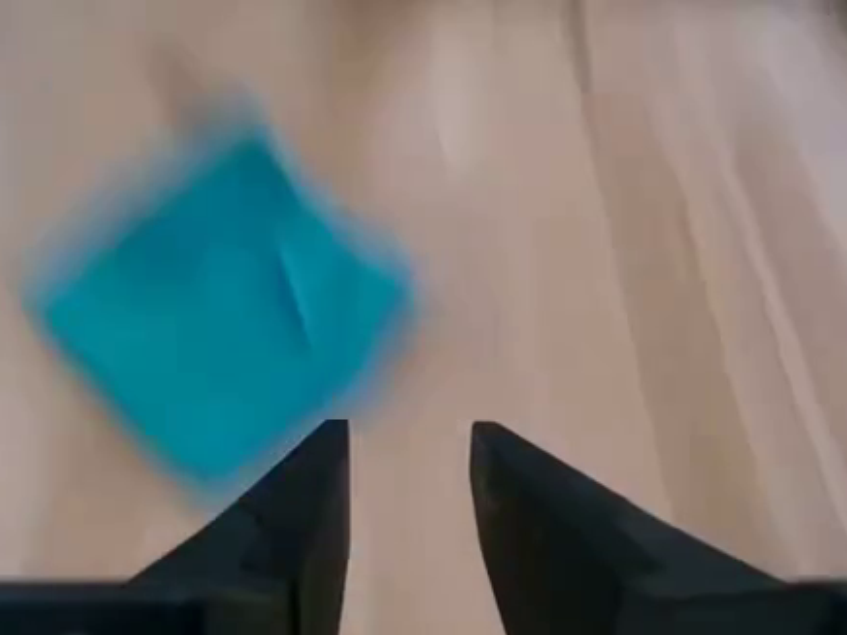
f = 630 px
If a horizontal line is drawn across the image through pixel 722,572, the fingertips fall above it.
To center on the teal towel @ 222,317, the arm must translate left.
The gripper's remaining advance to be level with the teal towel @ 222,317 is 7.3 inches.
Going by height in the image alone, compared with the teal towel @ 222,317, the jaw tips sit lower.
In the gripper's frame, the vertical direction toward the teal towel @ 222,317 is down.
